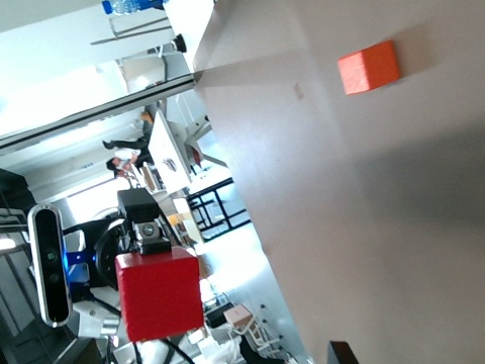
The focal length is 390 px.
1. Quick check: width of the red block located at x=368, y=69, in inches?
Around 1.9in.
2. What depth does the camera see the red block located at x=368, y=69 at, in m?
Around 0.476m.
